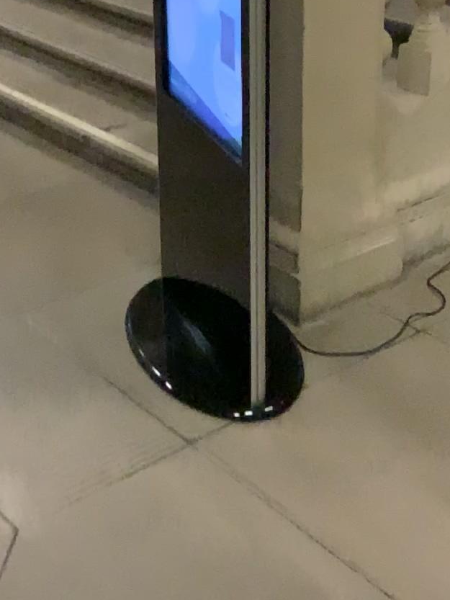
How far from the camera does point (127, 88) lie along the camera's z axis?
15.7 feet

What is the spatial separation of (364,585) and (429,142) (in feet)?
5.47

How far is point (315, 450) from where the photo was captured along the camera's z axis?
2.83m

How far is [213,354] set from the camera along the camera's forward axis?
10.2 ft

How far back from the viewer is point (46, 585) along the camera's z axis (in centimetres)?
243

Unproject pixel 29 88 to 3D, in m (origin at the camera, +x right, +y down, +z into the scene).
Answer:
(-0.83, -0.89, 4.81)

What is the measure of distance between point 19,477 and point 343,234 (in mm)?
1213

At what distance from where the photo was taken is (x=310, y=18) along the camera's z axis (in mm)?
3014

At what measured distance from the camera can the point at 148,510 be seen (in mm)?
2640

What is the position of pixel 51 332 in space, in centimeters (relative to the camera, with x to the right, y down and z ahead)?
(-50, 9, 334)

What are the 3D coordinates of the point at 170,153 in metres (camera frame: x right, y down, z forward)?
(-0.16, -0.44, 3.42)

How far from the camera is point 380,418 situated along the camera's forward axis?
294cm

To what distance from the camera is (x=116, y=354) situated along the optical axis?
323cm

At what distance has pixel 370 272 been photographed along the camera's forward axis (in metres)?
3.52
